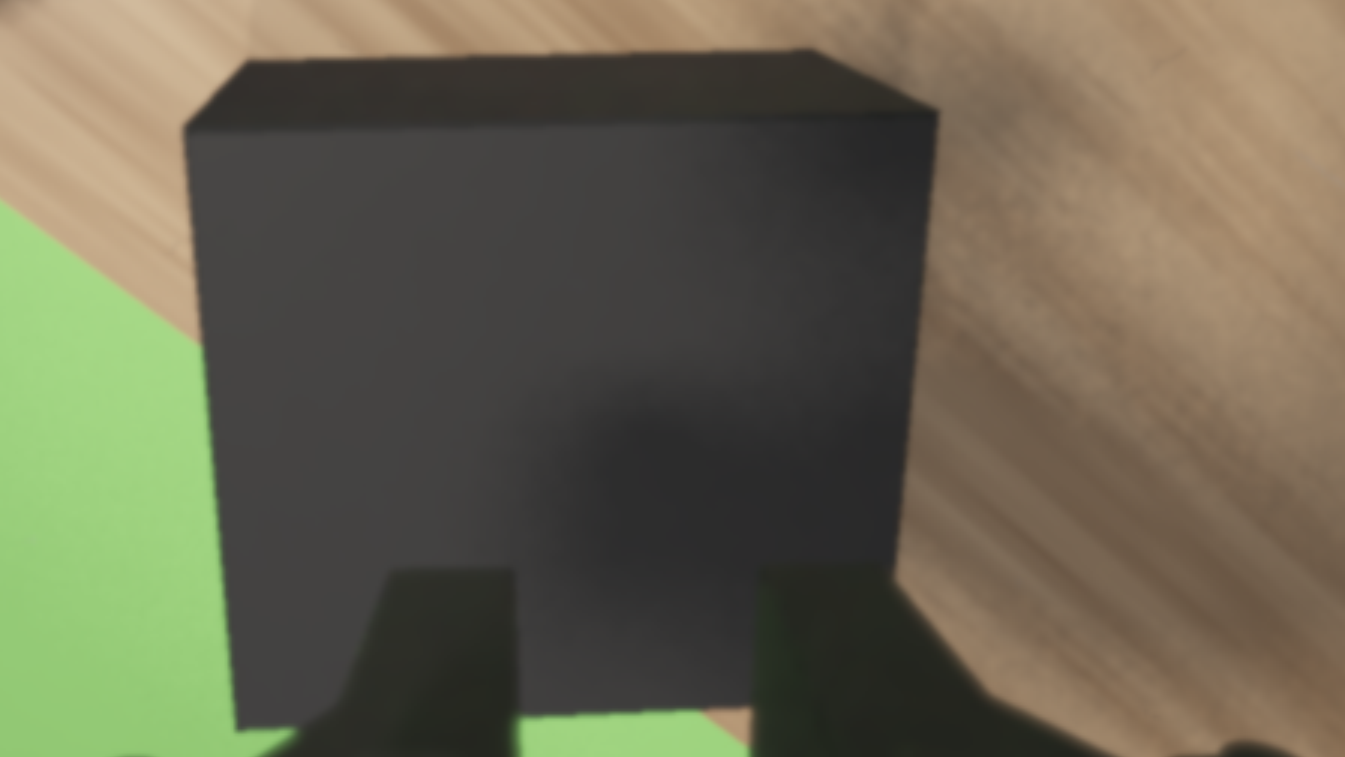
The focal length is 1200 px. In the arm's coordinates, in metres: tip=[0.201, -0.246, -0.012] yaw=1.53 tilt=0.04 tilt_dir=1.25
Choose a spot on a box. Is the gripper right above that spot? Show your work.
Box: at (550, 352)
Going straight down, the gripper lands at: (553, 349)
Error right in the image ≈ 0.000 m
Error up in the image ≈ 0.000 m
Image right, in the arm's axes = (cos(yaw), sin(yaw)) = (cos(1.53), sin(1.53)) = (0.041, 0.999)
Image up, in the arm's axes = (-sin(yaw), cos(yaw)) = (-0.999, 0.041)
Move = error right × image right + error up × image up = 0.000 × (0.041, 0.999) + 0.000 × (-0.999, 0.041) = (0.000, 0.000) m
Goal = tip + move = (0.201, -0.246) + (0.000, 0.000) = (0.201, -0.246) m
Length of the move = √(0.000² + 0.000²) = 0.000 m
Lined up (within 0.02 m)? 0.000 < 0.02, so yes
